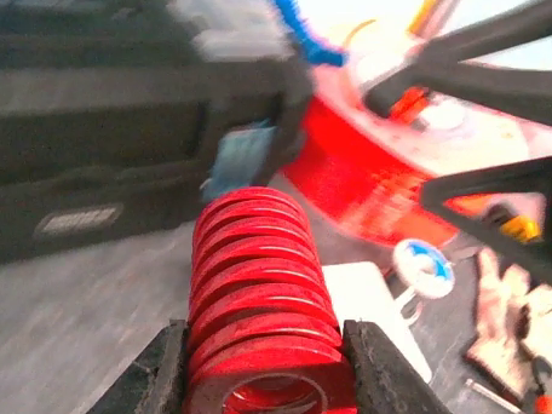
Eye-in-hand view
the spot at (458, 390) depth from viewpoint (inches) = 17.8
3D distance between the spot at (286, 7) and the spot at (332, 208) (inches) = 8.6
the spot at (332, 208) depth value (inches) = 21.0
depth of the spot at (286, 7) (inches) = 18.9
